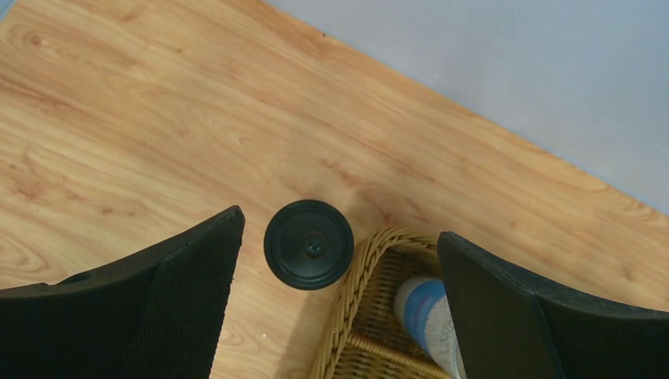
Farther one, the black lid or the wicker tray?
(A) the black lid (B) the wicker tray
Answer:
(B)
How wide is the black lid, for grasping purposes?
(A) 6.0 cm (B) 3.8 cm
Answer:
(A)
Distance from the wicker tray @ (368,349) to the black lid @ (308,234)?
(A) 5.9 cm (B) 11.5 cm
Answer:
(B)
